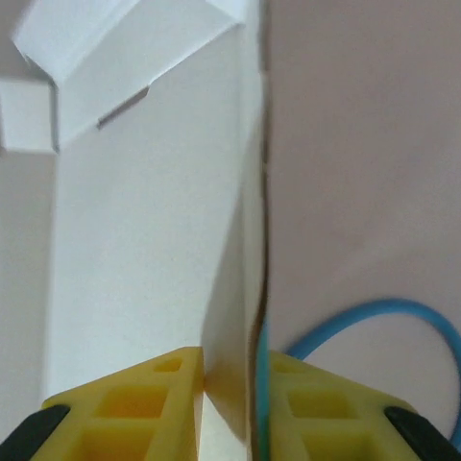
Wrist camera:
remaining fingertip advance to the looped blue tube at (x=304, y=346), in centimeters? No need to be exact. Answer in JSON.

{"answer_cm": 9}

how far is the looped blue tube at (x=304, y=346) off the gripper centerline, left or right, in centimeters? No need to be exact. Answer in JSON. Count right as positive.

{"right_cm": 4}

